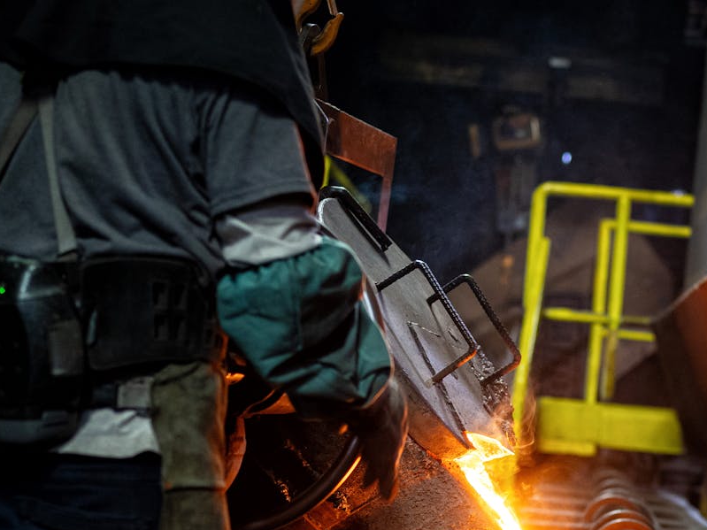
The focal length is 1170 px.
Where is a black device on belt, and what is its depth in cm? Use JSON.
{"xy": [49, 340], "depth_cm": 140.5}
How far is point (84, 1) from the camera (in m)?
1.450
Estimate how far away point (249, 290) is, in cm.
144.1
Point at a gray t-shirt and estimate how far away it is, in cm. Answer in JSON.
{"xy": [136, 180], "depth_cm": 145.4}
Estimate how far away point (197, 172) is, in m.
1.482
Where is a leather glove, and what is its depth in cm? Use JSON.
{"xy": [380, 438], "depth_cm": 164.4}
